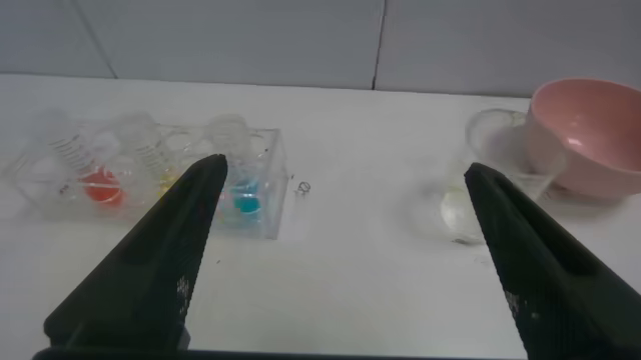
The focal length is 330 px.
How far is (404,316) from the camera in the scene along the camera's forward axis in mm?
273

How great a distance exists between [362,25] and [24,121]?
0.49 m

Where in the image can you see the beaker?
(457,208)

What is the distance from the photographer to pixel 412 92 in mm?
476

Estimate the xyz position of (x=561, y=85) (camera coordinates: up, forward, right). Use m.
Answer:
(0.113, 0.369, 0.279)

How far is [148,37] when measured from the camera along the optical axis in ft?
1.48

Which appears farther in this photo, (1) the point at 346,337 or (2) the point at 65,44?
(2) the point at 65,44

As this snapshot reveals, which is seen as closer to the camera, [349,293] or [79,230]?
[349,293]

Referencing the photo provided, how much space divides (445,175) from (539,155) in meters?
0.09

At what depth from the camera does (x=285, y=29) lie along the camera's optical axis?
1.384 ft

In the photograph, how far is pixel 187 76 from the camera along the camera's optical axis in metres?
0.49

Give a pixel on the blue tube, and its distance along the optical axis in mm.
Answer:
(244, 196), 289 mm

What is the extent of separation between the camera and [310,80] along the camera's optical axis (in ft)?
1.57

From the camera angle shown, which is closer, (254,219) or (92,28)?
(254,219)

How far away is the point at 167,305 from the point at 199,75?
476 mm

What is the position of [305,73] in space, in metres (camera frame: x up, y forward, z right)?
(0.159, 0.470, -0.018)

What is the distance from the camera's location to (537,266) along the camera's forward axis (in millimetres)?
81

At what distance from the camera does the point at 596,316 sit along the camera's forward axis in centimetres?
6.6

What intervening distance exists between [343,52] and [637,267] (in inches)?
15.46
